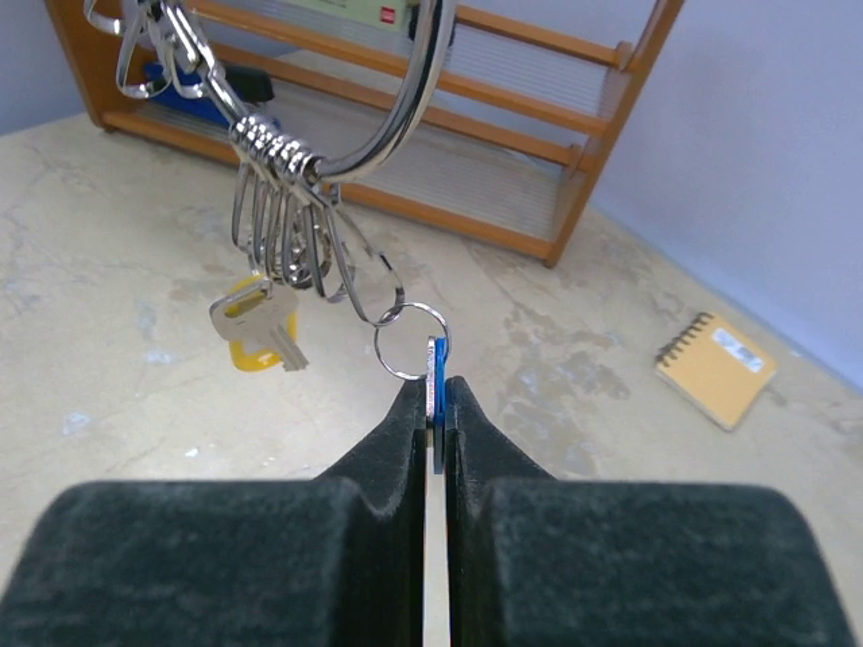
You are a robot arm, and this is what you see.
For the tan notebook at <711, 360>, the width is 0.08 metres.
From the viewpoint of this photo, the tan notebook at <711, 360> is 0.48 metres away.
